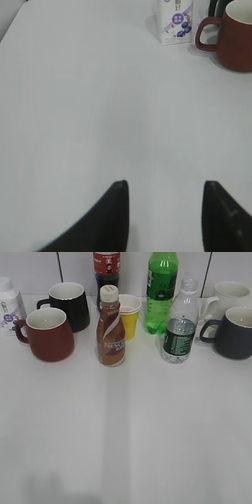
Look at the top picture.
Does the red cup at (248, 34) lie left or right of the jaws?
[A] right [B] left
A
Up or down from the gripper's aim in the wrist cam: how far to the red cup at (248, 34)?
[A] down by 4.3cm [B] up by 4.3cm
B
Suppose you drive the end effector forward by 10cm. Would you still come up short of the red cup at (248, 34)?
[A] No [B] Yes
B
